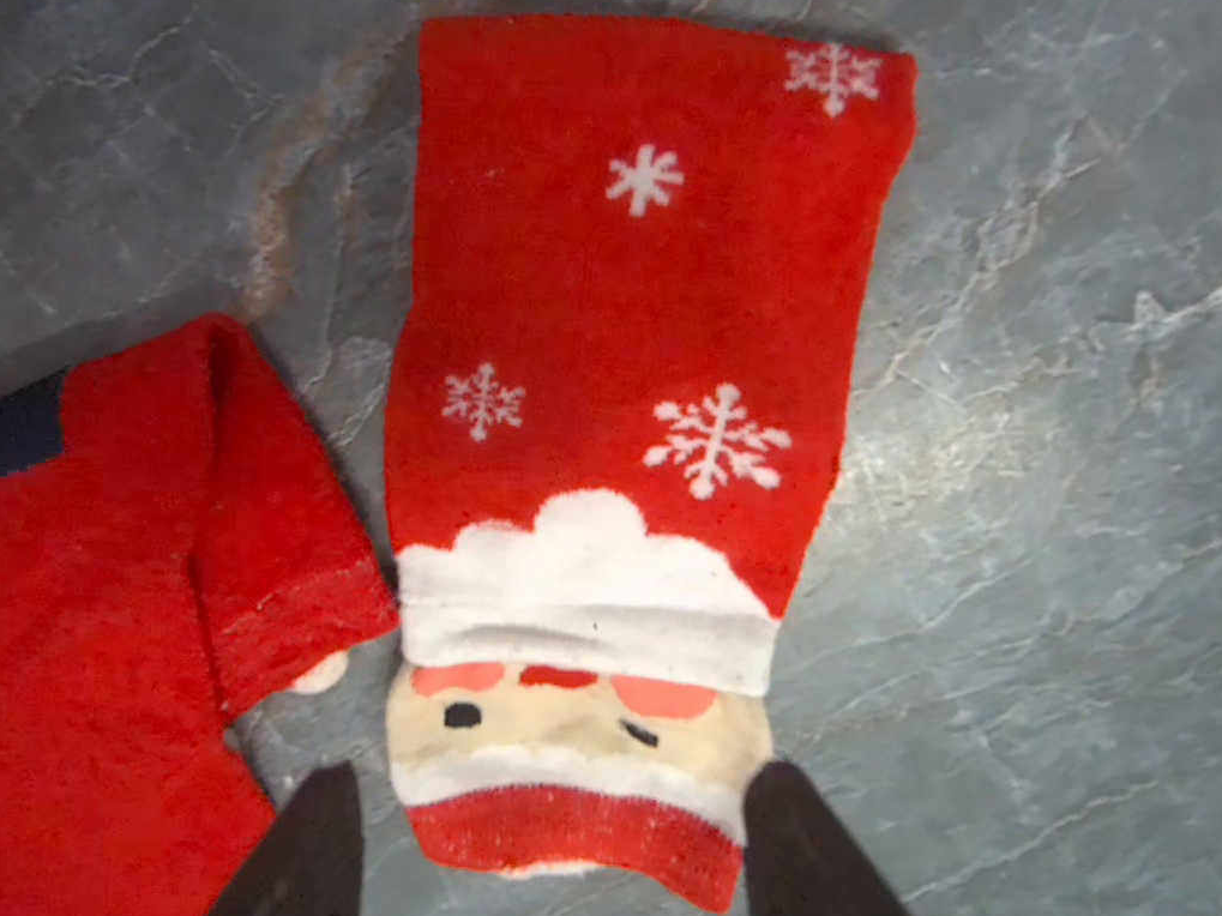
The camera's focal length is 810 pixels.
Q: If you trim the photo inward from its left edge, which gets cut off first, the red sock seen at x=106, y=564 or the snowflake sock seen at x=657, y=169?
Options: the snowflake sock | the red sock
A: the red sock
Q: Because of the red sock seen at x=106, y=564, which side of the frame is the risky lane, left or right?
Options: right | left
A: left
